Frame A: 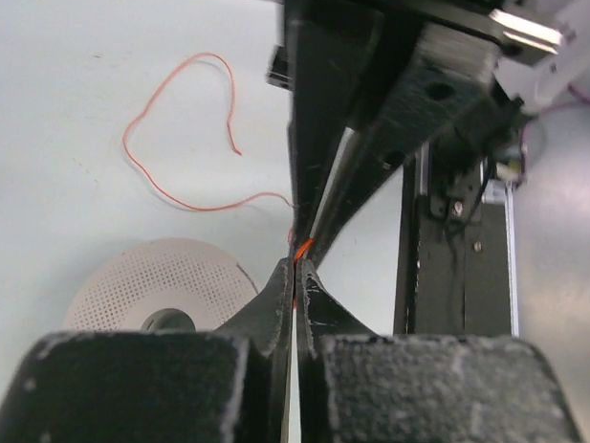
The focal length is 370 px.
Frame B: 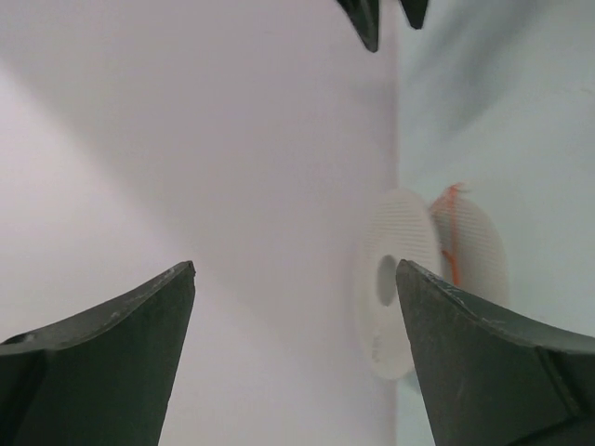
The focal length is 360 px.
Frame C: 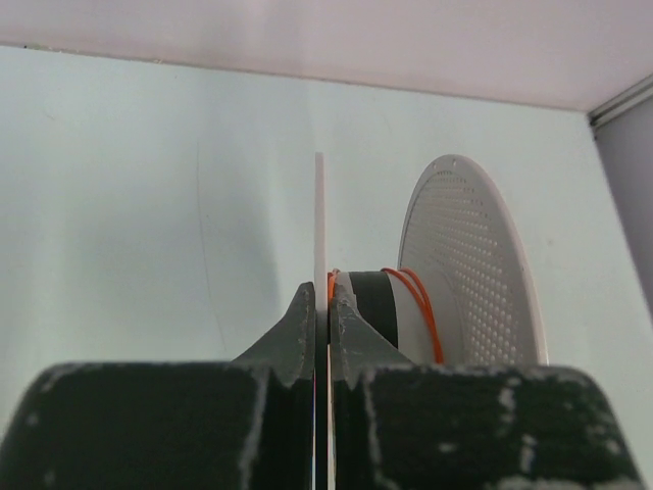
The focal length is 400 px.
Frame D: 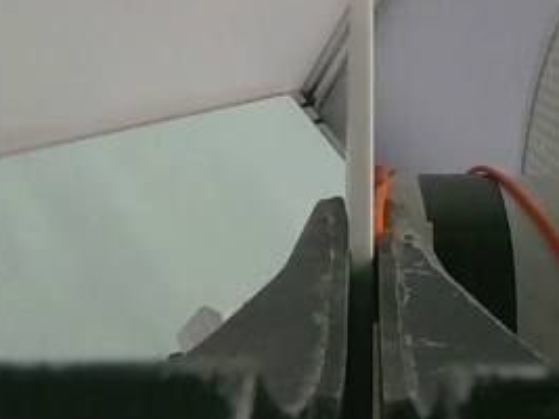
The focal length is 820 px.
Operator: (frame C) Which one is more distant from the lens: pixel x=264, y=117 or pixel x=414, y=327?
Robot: pixel x=264, y=117
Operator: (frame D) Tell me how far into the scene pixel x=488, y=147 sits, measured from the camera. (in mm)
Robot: approx. 950 millimetres
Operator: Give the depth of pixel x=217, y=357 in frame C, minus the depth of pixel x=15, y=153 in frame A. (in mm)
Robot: -86 millimetres
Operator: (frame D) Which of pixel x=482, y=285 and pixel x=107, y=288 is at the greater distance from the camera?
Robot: pixel x=107, y=288
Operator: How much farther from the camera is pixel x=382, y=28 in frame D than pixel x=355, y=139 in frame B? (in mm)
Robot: 458 millimetres
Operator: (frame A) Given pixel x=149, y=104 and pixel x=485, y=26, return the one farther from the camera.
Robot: pixel x=149, y=104
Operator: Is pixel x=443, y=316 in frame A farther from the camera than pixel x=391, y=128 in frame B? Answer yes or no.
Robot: no
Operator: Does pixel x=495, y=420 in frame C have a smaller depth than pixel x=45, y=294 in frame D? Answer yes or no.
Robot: yes
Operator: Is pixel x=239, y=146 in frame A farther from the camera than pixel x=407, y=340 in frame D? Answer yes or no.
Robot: yes
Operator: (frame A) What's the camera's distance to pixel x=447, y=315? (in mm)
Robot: approx. 445 millimetres
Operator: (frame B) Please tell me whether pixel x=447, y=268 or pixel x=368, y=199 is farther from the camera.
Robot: pixel x=368, y=199
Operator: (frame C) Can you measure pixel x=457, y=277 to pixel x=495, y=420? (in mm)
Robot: approx. 145 millimetres
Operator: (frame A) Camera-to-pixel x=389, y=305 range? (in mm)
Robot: approx. 448 millimetres
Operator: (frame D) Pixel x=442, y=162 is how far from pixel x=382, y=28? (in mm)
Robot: approx. 188 millimetres
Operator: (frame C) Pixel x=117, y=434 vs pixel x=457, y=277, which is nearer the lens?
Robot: pixel x=117, y=434
